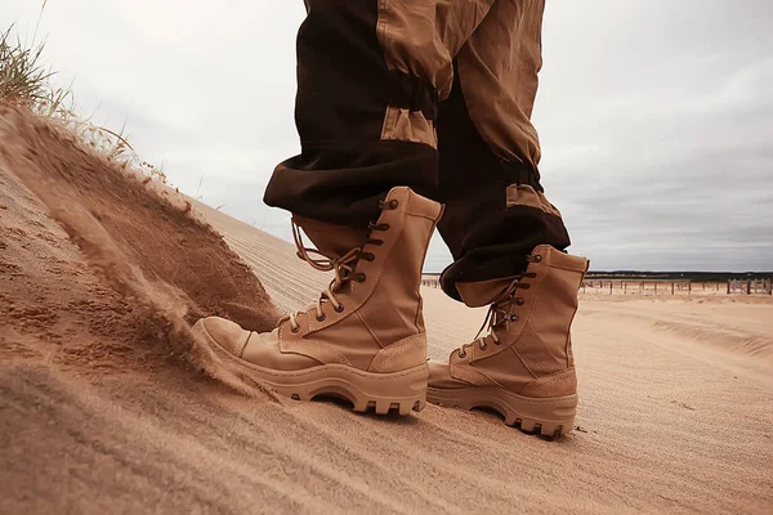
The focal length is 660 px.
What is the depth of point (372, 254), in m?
0.798
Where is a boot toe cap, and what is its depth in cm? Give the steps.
Location: (224, 334)
Edges: (200, 319), (244, 345)
Size in pixels = √((244 - 200)² + (345 - 319)²) = 51 px
Physical size ≈ 6.4 cm
Distance = focal length × physical size / size in pixels = 660 × 6.4 / 51 = 82.8 cm
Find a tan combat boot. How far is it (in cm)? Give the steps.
Location: (351, 316)
Edges: (281, 393), (441, 207)
Size in pixels = √((441 - 281)² + (393 - 207)²) = 245 px
Physical size ≈ 29.9 cm
Distance = focal length × physical size / size in pixels = 660 × 29.9 / 245 = 80.5 cm
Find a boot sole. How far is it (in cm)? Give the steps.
Location: (335, 381)
Edges: (193, 327), (425, 397)
Size in pixels = √((425 - 193)² + (397 - 327)²) = 242 px
Physical size ≈ 28.9 cm
Distance = focal length × physical size / size in pixels = 660 × 28.9 / 242 = 78.8 cm
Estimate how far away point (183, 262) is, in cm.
99.6
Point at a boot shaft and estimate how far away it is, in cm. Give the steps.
Location: (374, 280)
Edges: (338, 348), (418, 195)
Size in pixels = √((418 - 338)² + (348 - 195)²) = 173 px
Physical size ≈ 21.2 cm
Distance = focal length × physical size / size in pixels = 660 × 21.2 / 173 = 80.9 cm
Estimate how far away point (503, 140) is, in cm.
100.9
